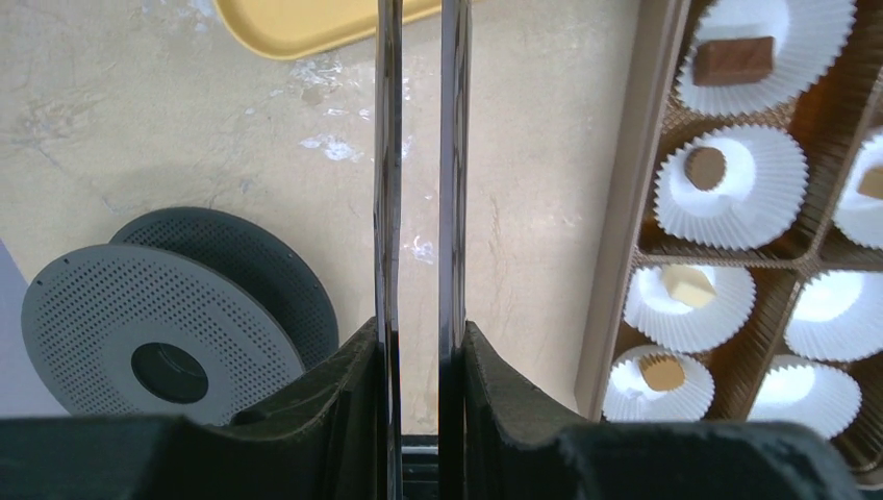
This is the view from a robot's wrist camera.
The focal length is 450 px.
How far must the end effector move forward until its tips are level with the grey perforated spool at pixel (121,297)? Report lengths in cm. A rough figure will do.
approx. 8 cm
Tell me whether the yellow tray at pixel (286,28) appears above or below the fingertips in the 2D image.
above
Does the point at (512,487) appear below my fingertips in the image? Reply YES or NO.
YES
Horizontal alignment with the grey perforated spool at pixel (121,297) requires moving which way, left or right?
left
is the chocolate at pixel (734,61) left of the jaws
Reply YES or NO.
NO
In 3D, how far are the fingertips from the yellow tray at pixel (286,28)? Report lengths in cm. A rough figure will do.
approx. 20 cm
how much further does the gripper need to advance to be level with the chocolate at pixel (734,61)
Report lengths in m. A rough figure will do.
approx. 0.15 m
